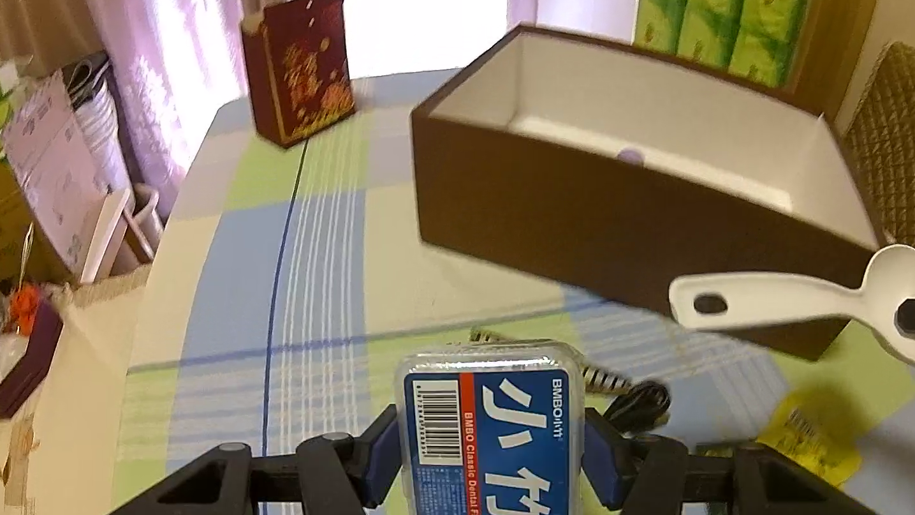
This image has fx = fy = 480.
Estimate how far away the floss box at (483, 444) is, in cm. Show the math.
Actual span ≈ 4.7 cm
Endpoints: (403, 446), (581, 443)
Apparent span = √((581 − 403)² + (446 − 443)²) = 178 px
Depth = focal length × actual span ÷ apparent span = 480 × 4.7 ÷ 178 = 12.7 cm
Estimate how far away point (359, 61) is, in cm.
135.2
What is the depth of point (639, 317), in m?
0.341
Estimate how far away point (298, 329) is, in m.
0.319
